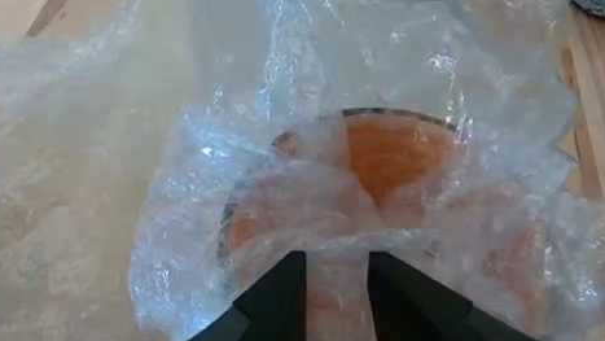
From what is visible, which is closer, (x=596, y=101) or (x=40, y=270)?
(x=40, y=270)

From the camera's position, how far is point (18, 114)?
0.807ft

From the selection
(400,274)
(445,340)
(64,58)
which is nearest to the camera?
(445,340)

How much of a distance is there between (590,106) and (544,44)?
6.0 cm

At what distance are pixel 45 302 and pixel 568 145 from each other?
1.033 ft

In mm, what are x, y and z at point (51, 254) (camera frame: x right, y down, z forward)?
(-126, 42, 206)

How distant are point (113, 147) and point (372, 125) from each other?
166 mm

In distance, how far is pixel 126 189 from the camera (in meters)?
0.227

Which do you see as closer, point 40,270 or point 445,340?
point 445,340

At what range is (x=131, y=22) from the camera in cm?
28.2

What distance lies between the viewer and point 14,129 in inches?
9.49

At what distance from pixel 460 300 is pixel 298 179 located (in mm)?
63

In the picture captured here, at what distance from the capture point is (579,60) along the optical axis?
316 millimetres

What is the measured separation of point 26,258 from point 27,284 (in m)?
0.014

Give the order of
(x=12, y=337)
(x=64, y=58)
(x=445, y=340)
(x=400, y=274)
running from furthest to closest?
(x=64, y=58)
(x=12, y=337)
(x=400, y=274)
(x=445, y=340)

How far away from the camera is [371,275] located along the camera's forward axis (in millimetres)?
98

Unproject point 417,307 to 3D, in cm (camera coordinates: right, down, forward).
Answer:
(2.0, 2.4, 7.2)

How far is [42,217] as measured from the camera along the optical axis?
21.6 centimetres

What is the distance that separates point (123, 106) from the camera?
25.4 cm

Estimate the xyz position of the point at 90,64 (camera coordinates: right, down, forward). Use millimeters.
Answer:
(-134, -67, 267)

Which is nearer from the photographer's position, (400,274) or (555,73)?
(400,274)

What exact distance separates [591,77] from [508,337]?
31.8cm

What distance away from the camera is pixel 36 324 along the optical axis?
18.9 centimetres
